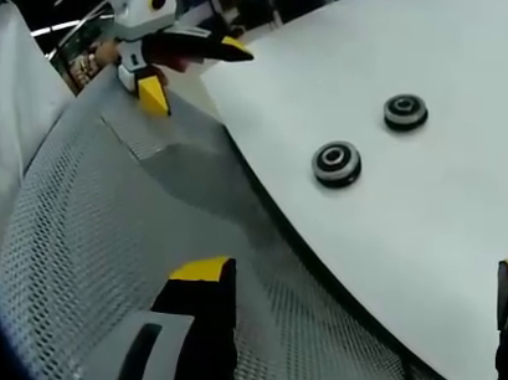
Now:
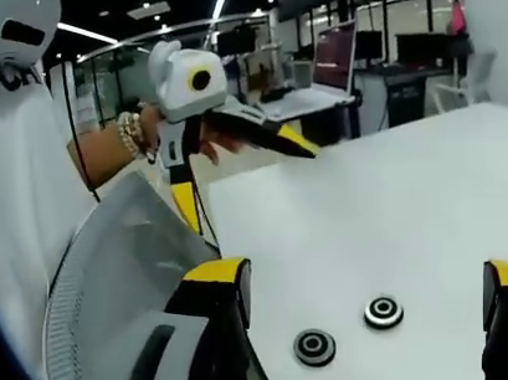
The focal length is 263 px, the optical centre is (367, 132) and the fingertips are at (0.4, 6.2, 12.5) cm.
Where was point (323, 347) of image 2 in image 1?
[345, 158]
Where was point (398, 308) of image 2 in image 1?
[420, 107]
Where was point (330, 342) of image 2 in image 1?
[352, 151]
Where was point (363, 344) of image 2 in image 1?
[385, 155]
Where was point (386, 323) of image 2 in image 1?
[409, 122]
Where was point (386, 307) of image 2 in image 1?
[408, 104]
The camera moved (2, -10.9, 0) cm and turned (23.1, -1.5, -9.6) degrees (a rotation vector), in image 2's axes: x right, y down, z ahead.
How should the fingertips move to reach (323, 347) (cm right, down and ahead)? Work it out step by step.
In image 1: (345, 158)
Lens distortion: too large to triangulate
Estimated depth: about 19.5 cm
Right of the camera: about -4.4 cm
Down from the camera: about 21.4 cm
From the fingertips = (right, down, depth) - fingertips = (-4.4, 21.4, 19.5) - (0.4, 6.2, 12.5) = (-4.8, 15.2, 7.0) cm
Would the fingertips close on that exact spot? no
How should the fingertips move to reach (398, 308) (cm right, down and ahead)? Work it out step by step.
In image 1: (420, 107)
Lens distortion: too large to triangulate
Estimated depth: about 24.1 cm
Right of the camera: about 3.4 cm
Down from the camera: about 19.3 cm
From the fingertips = (right, down, depth) - fingertips = (3.4, 19.3, 24.1) - (0.4, 6.2, 12.5) = (3.0, 13.1, 11.6) cm
Would the fingertips close on that exact spot? no
